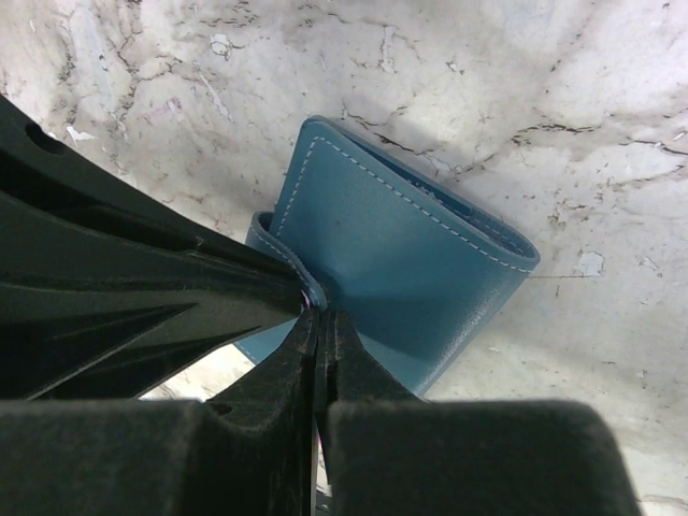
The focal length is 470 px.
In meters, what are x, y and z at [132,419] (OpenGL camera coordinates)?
(-0.015, -0.012, -0.033)

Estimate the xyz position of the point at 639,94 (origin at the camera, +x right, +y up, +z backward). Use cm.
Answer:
(6.6, 3.7, -10.3)

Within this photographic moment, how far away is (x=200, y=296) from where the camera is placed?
122 mm

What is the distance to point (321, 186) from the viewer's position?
13.7 centimetres

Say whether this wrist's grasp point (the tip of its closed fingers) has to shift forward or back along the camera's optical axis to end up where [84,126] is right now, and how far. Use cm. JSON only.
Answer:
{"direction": "forward", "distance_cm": 5.3}

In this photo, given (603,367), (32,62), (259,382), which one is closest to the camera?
(259,382)

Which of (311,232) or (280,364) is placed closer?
(280,364)

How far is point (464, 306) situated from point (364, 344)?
0.037 metres

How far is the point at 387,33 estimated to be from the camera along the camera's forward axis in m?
0.124

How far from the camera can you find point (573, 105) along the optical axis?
111 millimetres

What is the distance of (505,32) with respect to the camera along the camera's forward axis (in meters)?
0.111

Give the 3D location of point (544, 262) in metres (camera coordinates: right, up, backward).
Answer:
(0.057, -0.001, -0.131)

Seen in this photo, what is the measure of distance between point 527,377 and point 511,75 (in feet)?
0.307

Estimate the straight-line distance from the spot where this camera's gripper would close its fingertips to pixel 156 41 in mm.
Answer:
113

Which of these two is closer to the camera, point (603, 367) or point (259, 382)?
point (259, 382)

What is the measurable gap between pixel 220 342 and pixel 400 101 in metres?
0.088

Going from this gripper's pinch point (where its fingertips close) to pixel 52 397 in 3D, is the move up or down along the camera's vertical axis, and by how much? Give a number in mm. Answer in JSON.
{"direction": "down", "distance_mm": 18}

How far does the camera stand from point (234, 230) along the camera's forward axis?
18.6 cm

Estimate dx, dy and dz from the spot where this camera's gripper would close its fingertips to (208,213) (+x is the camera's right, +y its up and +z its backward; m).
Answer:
(-0.049, 0.037, -0.040)

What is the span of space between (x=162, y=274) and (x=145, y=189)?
0.106 m

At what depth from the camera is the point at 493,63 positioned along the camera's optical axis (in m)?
0.115

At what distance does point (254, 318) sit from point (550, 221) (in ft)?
0.293

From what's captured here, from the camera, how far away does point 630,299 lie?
0.124 metres

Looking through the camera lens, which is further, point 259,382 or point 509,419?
point 259,382

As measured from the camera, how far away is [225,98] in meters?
0.159

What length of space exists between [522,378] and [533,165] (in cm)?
7.2

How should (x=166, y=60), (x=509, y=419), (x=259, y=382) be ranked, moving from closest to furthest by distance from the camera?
(x=509, y=419) < (x=259, y=382) < (x=166, y=60)
